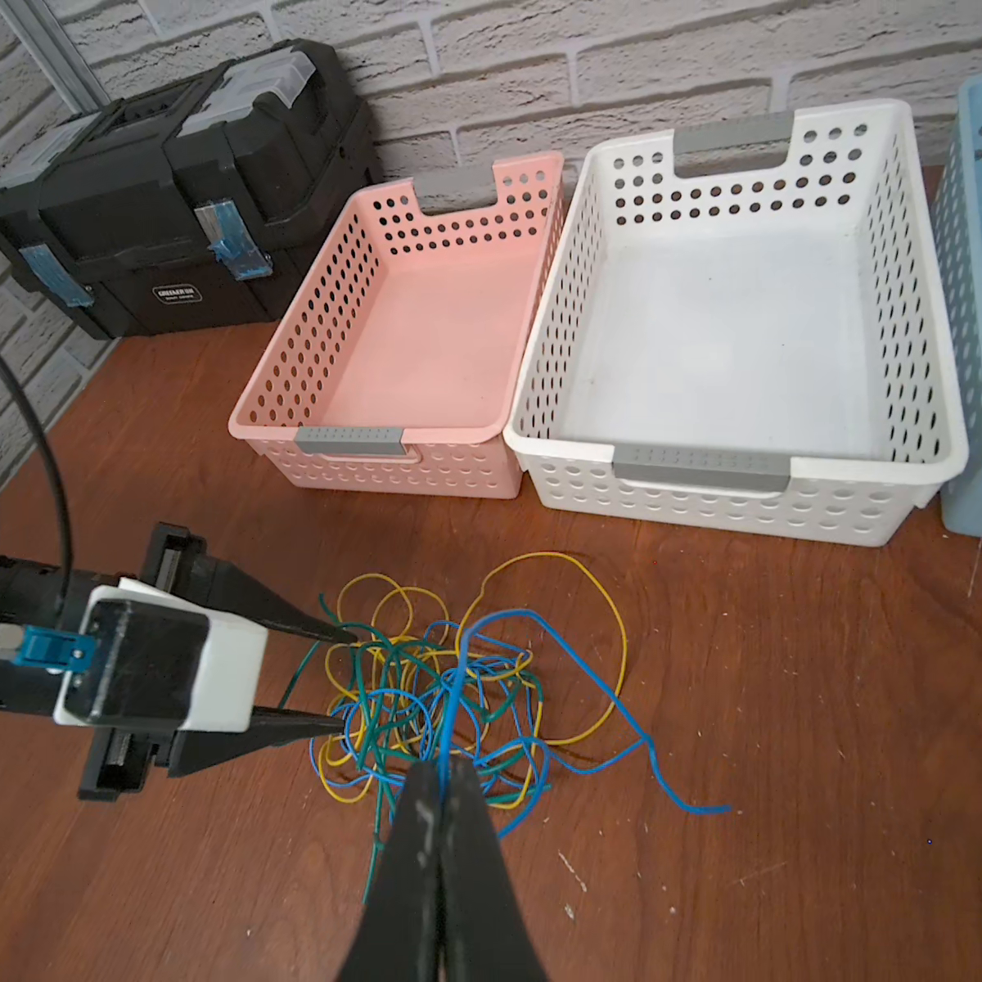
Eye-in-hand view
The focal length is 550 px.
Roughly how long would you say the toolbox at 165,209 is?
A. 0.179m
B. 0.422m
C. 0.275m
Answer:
B
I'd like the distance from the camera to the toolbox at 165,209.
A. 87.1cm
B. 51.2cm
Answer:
B
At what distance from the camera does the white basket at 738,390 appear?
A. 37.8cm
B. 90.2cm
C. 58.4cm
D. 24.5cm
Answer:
A
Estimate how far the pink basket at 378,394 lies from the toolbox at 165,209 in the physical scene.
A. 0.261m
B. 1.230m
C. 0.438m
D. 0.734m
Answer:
A
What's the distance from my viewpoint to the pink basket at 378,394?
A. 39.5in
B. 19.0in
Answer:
B
